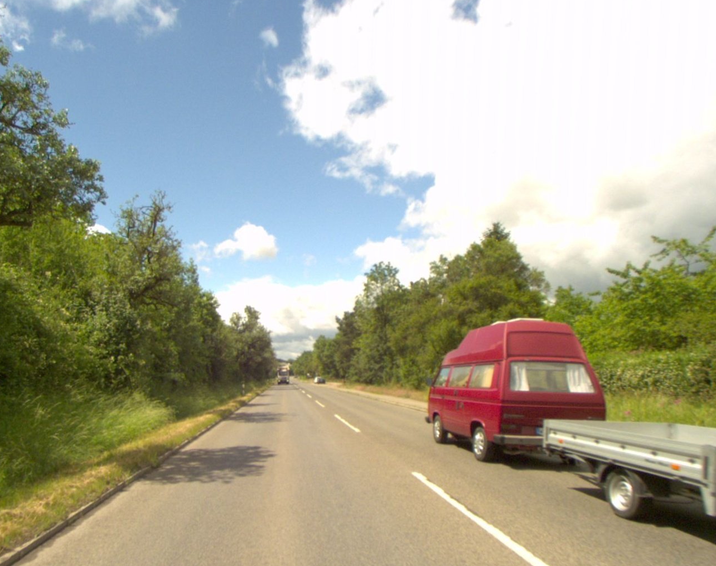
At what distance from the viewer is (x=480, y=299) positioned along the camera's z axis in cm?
3542

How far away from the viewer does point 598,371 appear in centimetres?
770

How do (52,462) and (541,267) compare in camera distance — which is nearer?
(52,462)

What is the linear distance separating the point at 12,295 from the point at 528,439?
41.1ft

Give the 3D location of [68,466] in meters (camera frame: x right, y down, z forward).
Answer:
(-5.51, 3.41, 8.51)

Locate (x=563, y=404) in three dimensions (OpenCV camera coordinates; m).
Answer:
(2.78, 1.72, 7.35)

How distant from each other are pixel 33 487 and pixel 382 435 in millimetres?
8739

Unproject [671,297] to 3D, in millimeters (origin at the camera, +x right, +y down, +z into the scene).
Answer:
(12220, 854, 22679)

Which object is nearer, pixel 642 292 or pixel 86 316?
pixel 86 316

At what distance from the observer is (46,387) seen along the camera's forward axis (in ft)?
44.0

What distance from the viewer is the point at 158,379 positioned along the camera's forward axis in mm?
21345

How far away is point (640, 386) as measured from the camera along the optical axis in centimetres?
760

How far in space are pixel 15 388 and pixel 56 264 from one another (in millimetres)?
9339

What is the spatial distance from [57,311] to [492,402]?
1353 centimetres

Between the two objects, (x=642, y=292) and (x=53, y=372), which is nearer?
(x=53, y=372)

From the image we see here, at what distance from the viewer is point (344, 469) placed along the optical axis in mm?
8570

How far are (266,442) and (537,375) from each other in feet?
23.2

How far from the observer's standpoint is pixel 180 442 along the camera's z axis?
1088cm

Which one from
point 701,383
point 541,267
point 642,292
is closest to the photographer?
point 701,383

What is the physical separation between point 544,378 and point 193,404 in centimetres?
1890

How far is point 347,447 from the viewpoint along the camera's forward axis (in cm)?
1110

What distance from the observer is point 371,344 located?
57457 mm

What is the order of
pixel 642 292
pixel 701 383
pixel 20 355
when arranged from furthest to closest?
pixel 642 292 → pixel 701 383 → pixel 20 355
